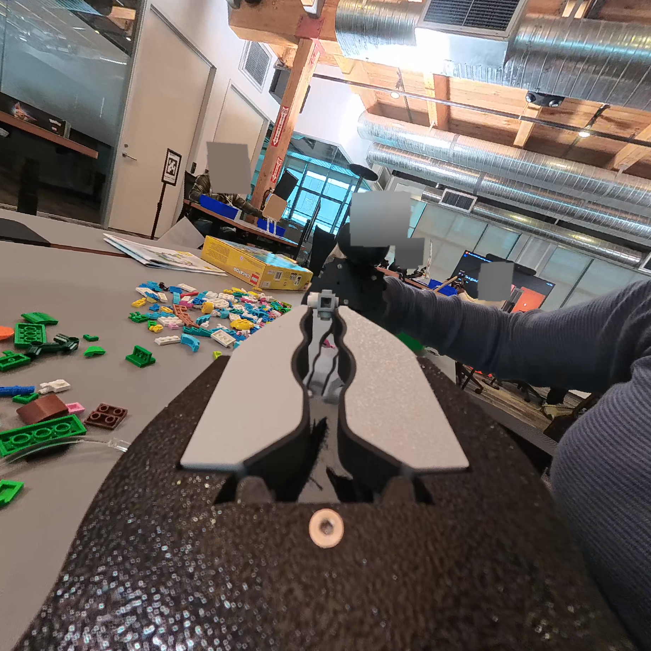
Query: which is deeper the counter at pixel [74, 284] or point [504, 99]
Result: point [504, 99]
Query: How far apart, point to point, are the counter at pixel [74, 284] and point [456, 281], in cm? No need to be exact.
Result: roughly 394 cm
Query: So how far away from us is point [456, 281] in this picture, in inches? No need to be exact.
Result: roughly 146 in
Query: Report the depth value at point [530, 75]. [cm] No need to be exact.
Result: roughly 223 cm
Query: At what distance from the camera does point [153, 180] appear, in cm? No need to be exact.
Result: roughly 382 cm
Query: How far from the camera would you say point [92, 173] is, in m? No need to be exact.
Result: roughly 3.34 m
